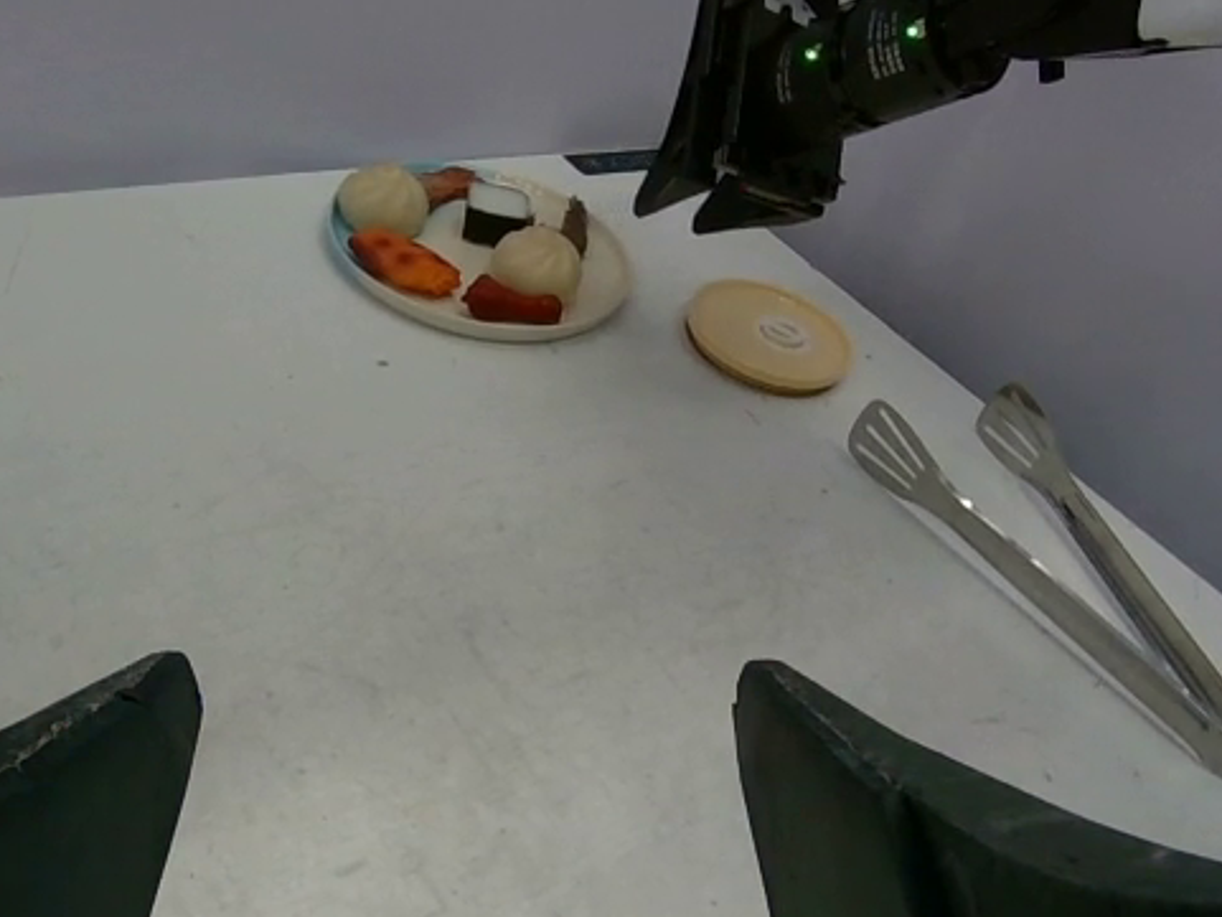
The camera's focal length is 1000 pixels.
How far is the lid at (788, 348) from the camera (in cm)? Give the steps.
True size ≈ 11.0 cm
Opposite edges: (693, 301), (841, 374)
Size in pixels = √((841 − 693)² + (374 − 301)²) = 165 px
Depth = focal length × true size / size in pixels = 1000 × 11.0 / 165 = 66.7 cm
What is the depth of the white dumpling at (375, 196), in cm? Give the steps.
True size ≈ 5.9 cm
Opposite edges: (338, 190), (429, 206)
Size in pixels = √((429 − 338)² + (206 − 190)²) = 92 px
Depth = focal length × true size / size in pixels = 1000 × 5.9 / 92 = 64.1 cm
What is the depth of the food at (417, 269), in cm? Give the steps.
True size ≈ 7.4 cm
Opposite edges: (349, 239), (456, 287)
Size in pixels = √((456 − 349)² + (287 − 239)²) = 117 px
Depth = focal length × true size / size in pixels = 1000 × 7.4 / 117 = 63.2 cm
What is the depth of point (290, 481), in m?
0.496
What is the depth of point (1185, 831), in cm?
46.2
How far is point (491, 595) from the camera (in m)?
0.473
